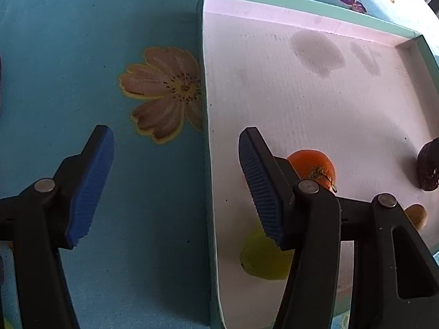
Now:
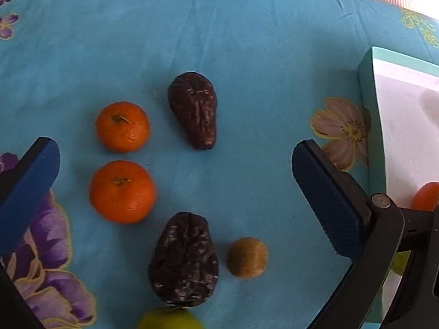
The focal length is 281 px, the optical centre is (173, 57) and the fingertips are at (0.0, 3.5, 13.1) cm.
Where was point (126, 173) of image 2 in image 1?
out of view
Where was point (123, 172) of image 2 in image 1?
out of view
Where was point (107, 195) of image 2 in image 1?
out of view
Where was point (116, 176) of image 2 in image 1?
out of view
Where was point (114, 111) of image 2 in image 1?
out of view
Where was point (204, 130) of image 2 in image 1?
out of view
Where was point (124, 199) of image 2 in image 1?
out of view
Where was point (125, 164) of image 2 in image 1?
out of view
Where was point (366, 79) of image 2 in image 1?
[199, 21]
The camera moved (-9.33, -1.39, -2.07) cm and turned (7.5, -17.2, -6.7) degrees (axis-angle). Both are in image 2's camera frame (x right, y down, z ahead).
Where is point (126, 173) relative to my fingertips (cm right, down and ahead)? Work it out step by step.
Same point in image 1: out of view, so can't triangulate
Depth by eye ≈ 14.8 cm
Right of the camera ≈ -2.7 cm
Down from the camera ≈ 6.6 cm
From the fingertips = (right, down, depth) - fingertips = (-2.7, 6.6, 14.8) - (0.0, 3.5, 13.1) = (-2.7, 3.1, 1.7) cm
Between the fingers? no
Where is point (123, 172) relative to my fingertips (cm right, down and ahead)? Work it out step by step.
Same point in image 1: out of view, so can't triangulate
Depth by eye ≈ 15.0 cm
Right of the camera ≈ -2.9 cm
Down from the camera ≈ 6.6 cm
From the fingertips = (right, down, depth) - fingertips = (-2.9, 6.6, 15.0) - (0.0, 3.5, 13.1) = (-2.9, 3.1, 1.9) cm
Between the fingers? no
